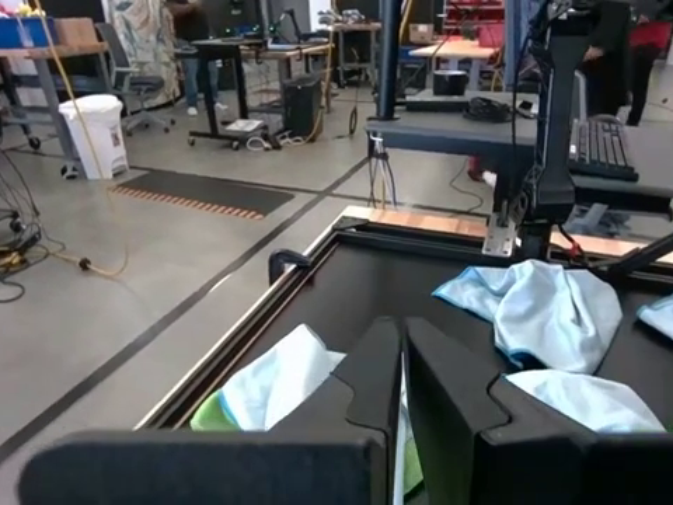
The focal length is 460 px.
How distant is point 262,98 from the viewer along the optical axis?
539.7 centimetres

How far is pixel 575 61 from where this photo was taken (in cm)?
64.3

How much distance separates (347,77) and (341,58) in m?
0.25

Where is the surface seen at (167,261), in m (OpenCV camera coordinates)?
(-0.975, 0.053, 2.680)

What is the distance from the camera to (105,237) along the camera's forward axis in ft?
9.71

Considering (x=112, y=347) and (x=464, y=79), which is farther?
(x=112, y=347)

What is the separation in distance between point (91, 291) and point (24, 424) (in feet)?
2.92

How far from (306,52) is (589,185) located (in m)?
4.55

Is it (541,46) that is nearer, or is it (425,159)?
(541,46)

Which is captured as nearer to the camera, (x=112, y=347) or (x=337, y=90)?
(x=112, y=347)

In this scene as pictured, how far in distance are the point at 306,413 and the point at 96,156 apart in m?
4.29

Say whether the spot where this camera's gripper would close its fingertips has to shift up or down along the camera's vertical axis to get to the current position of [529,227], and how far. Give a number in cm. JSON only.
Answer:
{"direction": "up", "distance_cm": 6.3}

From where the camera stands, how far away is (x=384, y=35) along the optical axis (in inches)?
44.08

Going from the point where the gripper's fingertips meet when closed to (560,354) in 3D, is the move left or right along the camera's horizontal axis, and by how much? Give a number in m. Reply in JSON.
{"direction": "right", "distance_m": 0.269}

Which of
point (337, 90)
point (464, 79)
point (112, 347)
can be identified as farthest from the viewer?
point (337, 90)

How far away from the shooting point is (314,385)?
1.489ft

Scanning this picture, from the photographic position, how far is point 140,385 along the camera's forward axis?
181.9cm

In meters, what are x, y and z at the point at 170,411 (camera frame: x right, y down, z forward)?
(-0.187, 0.179, 0.518)

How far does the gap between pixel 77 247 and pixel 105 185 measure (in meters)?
1.06

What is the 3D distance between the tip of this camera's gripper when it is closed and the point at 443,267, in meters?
0.71

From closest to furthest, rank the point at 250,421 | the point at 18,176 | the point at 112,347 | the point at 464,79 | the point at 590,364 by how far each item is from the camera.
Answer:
the point at 250,421
the point at 590,364
the point at 464,79
the point at 112,347
the point at 18,176

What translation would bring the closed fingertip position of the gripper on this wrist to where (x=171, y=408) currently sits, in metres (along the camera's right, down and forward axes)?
(-0.202, 0.157, 0.413)

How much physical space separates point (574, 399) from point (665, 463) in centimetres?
45.9

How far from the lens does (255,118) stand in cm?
501.1

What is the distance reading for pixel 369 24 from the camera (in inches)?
218.88

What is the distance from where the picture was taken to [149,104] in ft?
17.31

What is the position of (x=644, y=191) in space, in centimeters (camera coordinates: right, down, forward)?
(67.9, -13.5, 96.3)
